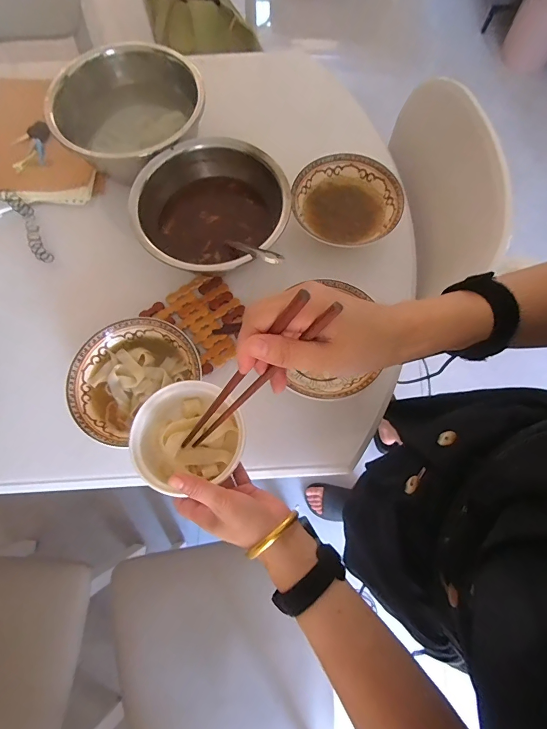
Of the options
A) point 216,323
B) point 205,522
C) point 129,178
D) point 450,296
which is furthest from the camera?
point 129,178

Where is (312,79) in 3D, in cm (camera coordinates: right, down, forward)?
(7.5, -55.2, 71.7)

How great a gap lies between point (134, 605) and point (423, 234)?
36.17 inches

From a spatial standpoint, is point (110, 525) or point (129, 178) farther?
point (110, 525)

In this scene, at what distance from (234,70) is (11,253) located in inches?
23.59

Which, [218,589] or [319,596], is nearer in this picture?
[319,596]

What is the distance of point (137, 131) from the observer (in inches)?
26.61

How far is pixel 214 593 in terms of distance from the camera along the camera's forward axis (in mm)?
747

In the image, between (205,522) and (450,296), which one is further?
(205,522)

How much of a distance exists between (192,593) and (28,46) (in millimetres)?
1475

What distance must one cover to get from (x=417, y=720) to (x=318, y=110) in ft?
3.009

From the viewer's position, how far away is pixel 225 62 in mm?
767

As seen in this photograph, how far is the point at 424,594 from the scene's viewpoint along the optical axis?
14.05 inches

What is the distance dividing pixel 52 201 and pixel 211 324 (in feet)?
1.283

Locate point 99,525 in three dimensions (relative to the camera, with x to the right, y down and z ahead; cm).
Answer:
(-56.8, 52.6, 120.9)

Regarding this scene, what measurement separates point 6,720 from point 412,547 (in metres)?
0.885

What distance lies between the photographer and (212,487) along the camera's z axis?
0.353 meters

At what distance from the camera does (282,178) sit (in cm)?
55.2

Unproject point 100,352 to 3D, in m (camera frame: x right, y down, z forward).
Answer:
(-0.250, -0.017, 0.535)

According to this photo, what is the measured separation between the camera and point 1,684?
734 mm

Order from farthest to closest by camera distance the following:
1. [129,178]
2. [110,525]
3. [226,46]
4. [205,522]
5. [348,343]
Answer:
[110,525] → [226,46] → [129,178] → [205,522] → [348,343]

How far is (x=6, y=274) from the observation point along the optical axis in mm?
773

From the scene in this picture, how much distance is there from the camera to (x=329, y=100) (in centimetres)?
72.5
